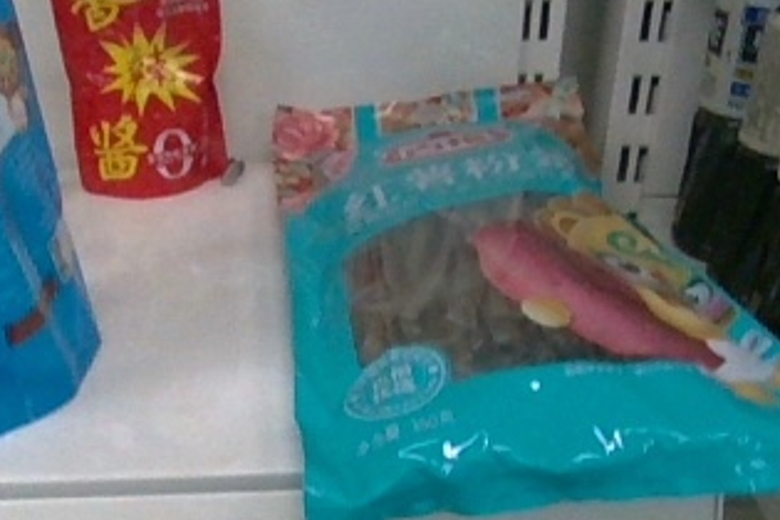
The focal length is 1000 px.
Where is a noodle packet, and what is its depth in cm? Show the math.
Position in the image: (137, 8)
Edge pixels: (65, 59), (221, 32)
Size in pixels = sqrt((221 - 65)^2 + (59 - 32)^2) = 158 px
Physical size: about 9.3 cm
Depth = focal length * physical size / size in pixels = 1000 * 9.3 / 158 = 58.9 cm
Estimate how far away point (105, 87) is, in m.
0.591
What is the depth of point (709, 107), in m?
0.617
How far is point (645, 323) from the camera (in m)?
0.395
